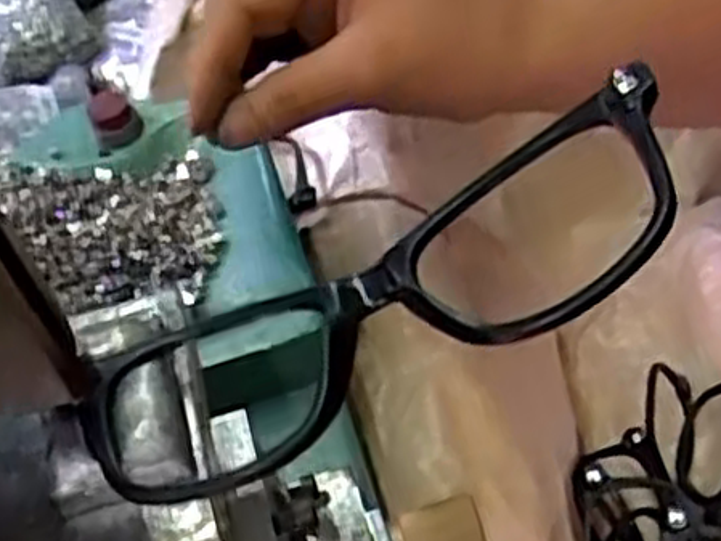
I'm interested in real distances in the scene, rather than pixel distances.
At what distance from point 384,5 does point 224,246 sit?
0.404 feet

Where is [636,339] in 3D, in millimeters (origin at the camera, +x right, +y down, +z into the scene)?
(148, 37, 570)

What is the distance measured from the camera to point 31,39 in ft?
1.979

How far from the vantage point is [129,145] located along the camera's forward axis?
0.473 meters

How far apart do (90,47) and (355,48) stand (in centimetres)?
29.3

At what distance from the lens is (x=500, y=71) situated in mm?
386

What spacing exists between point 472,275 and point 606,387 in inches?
4.52

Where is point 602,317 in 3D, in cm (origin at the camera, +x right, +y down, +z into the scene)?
(13.2, 2.5, 57.9)

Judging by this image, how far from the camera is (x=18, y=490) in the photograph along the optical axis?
0.240 metres

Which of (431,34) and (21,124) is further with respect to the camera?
(21,124)

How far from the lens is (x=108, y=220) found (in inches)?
17.53

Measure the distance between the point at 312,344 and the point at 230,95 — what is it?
0.093 m

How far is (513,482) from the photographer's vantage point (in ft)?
1.315

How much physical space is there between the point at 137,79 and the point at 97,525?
0.390 metres

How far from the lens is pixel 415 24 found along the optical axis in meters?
0.369

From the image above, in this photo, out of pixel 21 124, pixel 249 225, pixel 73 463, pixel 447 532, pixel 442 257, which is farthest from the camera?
pixel 21 124

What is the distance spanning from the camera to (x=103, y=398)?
23.3 cm

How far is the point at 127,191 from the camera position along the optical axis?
0.460 meters

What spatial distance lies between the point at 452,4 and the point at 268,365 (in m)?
0.143

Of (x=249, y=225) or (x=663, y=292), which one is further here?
(x=663, y=292)

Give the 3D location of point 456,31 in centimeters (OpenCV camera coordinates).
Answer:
(3.3, -8.3, 37.4)

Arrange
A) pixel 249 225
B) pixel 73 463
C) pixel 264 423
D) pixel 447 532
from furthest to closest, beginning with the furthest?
pixel 249 225
pixel 264 423
pixel 447 532
pixel 73 463

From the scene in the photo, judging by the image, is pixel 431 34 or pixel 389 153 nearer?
pixel 431 34
